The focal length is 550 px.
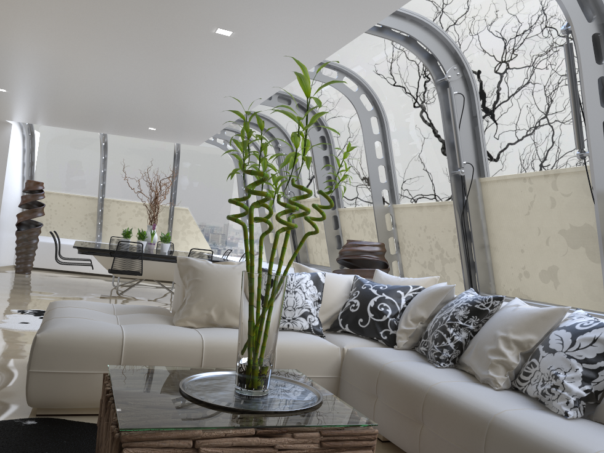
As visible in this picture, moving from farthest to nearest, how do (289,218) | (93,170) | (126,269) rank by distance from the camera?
(93,170) > (126,269) > (289,218)

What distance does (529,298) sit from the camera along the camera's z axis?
15.8 feet

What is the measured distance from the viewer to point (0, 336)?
485cm

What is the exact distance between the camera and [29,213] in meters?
10.5

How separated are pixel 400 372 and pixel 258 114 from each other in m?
6.82

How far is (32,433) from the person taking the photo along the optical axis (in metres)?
2.69

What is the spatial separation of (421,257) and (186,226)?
741 centimetres

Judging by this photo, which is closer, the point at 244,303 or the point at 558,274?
the point at 244,303

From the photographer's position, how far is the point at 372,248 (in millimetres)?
5643

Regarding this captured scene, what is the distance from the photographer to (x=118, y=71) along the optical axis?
252 inches

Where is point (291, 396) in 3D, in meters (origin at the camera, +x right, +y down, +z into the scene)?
(-0.05, 0.74, 2.36)

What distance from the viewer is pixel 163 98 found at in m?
7.43

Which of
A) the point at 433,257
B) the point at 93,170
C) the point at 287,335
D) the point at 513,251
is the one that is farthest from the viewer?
the point at 93,170

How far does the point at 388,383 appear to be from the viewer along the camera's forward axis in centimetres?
303

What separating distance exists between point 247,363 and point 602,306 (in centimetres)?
311

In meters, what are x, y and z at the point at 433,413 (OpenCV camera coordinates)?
(0.63, 0.90, 2.63)

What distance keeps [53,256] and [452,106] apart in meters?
9.71

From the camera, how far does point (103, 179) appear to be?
1209 cm

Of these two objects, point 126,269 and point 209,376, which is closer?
point 209,376

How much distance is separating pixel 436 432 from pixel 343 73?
476 cm

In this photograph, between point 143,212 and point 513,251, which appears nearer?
point 513,251

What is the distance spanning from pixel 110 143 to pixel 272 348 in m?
10.6

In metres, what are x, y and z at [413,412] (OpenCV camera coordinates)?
(0.57, 0.95, 2.78)
